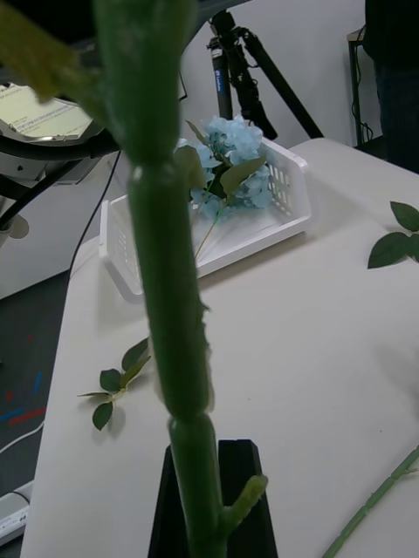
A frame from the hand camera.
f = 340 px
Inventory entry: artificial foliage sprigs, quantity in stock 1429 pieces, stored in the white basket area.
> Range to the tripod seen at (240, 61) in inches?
roughly 36.9 inches
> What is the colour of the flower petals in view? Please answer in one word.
Blue
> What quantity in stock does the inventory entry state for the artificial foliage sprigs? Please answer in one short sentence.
The quantity in stock is 1429 pieces.
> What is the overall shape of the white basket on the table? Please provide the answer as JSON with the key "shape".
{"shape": "rectangular"}
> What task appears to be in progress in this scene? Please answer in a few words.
Sorting or arranging flowers and stems
